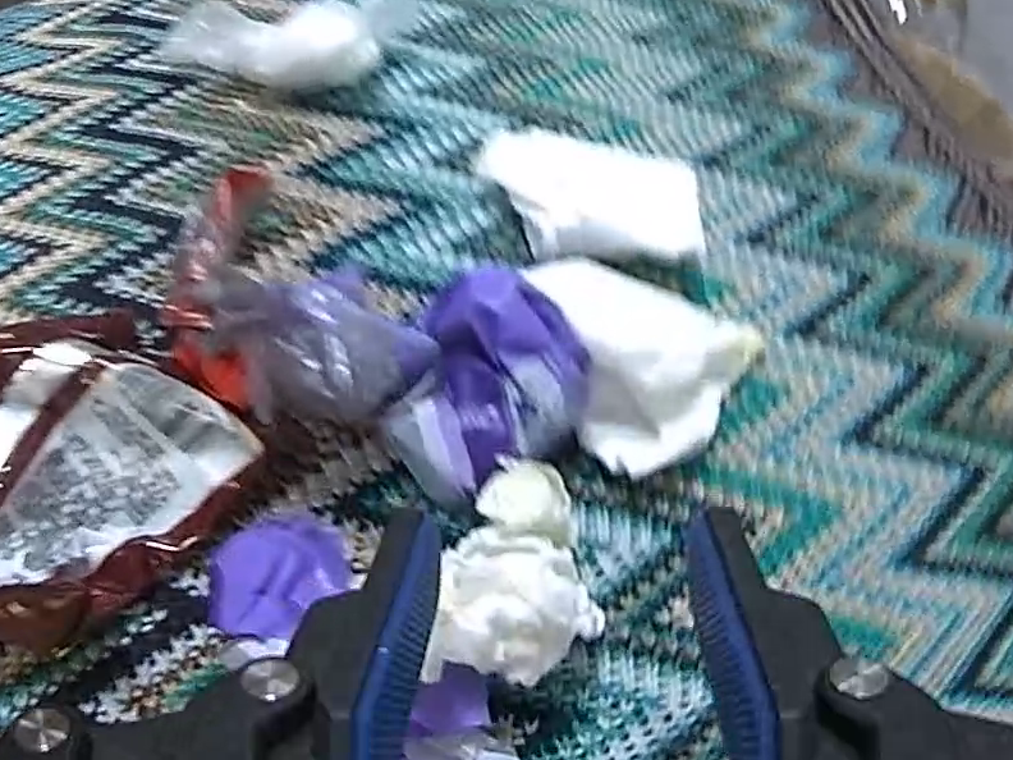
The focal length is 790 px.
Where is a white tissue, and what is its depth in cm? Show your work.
Pixel: (578, 198)
Opposite edges: (507, 194), (697, 198)
Size in pixels = √((697 − 507)² + (198 − 194)²) = 190 px
True size ≈ 6.4 cm
Depth = focal length × true size ÷ size in pixels = 790 × 6.4 ÷ 190 = 26.6 cm
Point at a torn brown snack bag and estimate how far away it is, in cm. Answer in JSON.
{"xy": [39, 476], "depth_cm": 15.9}
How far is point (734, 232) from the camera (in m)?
0.283
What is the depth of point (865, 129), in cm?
34.2
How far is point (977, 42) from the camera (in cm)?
87.3
